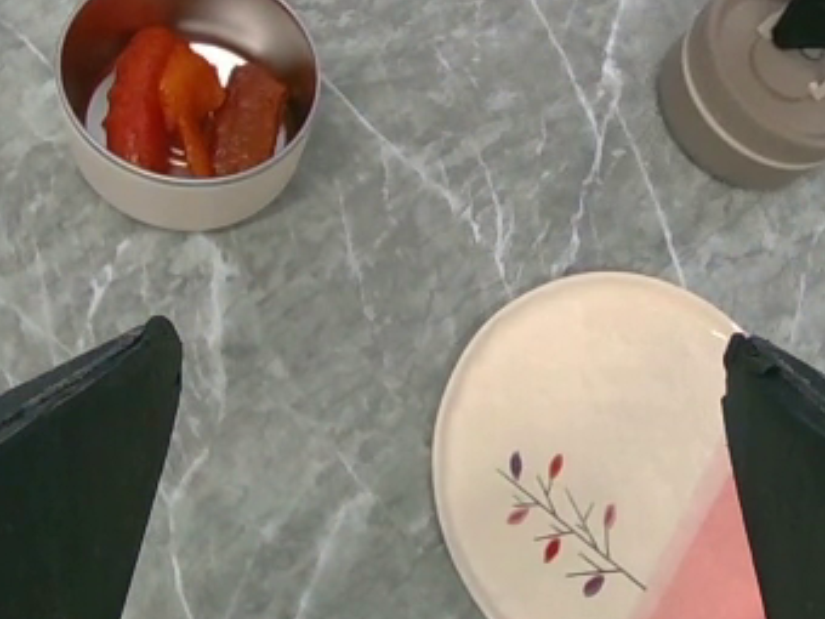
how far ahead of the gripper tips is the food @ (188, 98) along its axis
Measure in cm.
25.5
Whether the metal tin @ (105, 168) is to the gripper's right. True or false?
False
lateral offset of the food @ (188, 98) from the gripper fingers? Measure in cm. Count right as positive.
-13.9
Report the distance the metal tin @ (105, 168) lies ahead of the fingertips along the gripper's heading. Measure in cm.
20.7
